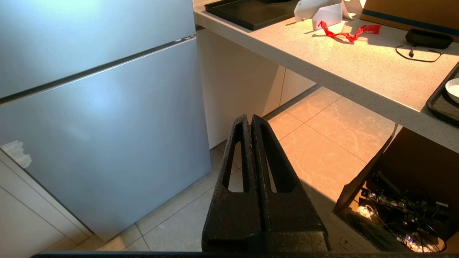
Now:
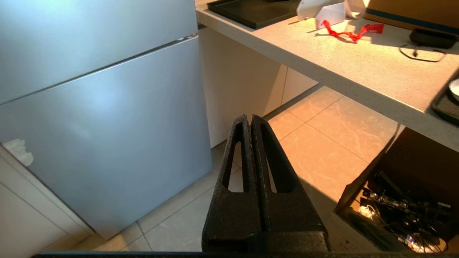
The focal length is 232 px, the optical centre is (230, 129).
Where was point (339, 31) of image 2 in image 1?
[336, 32]
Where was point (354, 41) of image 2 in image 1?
[351, 41]
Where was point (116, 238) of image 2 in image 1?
[115, 240]
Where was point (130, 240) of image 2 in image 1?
[129, 242]
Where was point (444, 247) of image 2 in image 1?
[442, 246]
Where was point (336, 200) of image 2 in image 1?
[335, 200]
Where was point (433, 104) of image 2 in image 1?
[429, 104]
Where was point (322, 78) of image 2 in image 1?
[320, 78]
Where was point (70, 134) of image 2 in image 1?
[68, 136]
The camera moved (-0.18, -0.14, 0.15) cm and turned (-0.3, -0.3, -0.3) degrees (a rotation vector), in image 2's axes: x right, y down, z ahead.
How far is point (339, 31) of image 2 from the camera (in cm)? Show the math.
Match in image 1: (336, 32)
Lens distortion: small
With the camera's turn undone = (336, 32) rotated by (0.3, 0.3, 0.3) degrees = (338, 31)
Shift in x = 338 - 339 = -1 px, too small to triangulate
Depth by eye ≈ 64.7 cm
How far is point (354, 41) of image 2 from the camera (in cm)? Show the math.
Match in image 1: (351, 41)
Lens distortion: small
With the camera's turn undone = (351, 41) rotated by (0.3, 0.3, 0.3) degrees = (353, 40)
Shift in x = 353 - 354 = -1 px, too small to triangulate
Depth by eye ≈ 60.0 cm
